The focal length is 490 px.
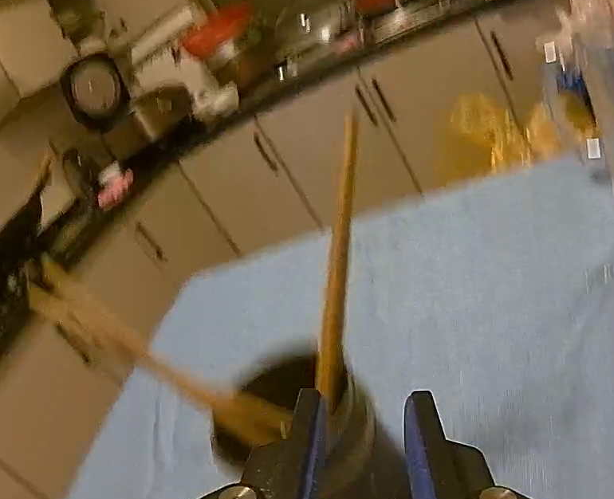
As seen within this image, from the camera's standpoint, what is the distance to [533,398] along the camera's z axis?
0.27m

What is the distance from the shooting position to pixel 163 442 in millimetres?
426

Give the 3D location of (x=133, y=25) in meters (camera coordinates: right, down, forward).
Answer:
(-0.793, -1.001, 1.936)

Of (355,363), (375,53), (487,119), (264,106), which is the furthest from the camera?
(264,106)

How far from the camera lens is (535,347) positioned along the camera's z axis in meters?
0.30

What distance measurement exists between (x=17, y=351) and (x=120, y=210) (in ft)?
1.81

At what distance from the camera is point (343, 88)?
138.5 centimetres

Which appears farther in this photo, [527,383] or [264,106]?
[264,106]

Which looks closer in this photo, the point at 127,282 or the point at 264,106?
the point at 127,282

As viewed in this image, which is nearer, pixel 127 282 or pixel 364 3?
pixel 127 282

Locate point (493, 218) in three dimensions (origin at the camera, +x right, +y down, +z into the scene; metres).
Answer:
(0.176, -0.030, 0.440)

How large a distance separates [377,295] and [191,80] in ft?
6.09

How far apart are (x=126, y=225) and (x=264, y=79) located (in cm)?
79.0

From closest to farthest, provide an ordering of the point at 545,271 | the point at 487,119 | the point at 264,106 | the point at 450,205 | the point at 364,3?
the point at 545,271 → the point at 450,205 → the point at 487,119 → the point at 264,106 → the point at 364,3

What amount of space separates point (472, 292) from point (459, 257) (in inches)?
2.07

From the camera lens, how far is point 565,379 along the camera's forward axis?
26.2 centimetres

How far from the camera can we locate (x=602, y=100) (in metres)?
0.32

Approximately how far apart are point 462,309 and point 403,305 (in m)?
0.06

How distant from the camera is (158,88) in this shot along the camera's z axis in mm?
1657

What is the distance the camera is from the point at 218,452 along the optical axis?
0.735 ft

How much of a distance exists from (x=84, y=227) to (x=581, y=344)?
137.3cm

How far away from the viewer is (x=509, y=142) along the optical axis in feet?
2.11

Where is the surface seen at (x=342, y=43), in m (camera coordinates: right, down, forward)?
(0.107, -0.703, 1.566)
